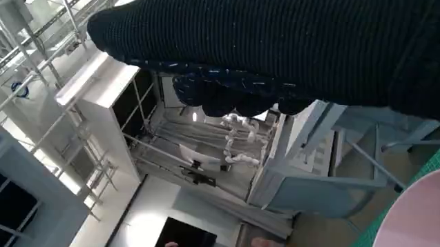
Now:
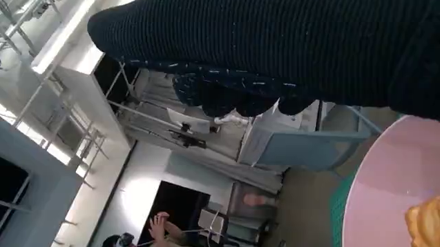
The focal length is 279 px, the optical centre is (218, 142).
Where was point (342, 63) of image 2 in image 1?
on the gripper
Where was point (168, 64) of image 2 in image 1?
on the gripper
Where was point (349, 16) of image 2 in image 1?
on the gripper
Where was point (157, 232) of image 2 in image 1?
out of view
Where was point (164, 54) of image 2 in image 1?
on the gripper
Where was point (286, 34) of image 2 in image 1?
on the gripper
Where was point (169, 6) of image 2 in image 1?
on the gripper
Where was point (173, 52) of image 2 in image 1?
on the gripper
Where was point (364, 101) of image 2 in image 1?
on the gripper
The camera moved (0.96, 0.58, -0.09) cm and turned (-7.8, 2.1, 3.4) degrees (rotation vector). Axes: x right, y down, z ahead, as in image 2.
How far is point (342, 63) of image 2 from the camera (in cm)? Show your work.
In image 1: it moves with the camera, so can't triangulate
Estimated depth ≈ 6.5 cm
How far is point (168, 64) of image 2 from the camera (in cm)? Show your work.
In image 1: it moves with the camera, so can't triangulate
Estimated depth ≈ 8.5 cm
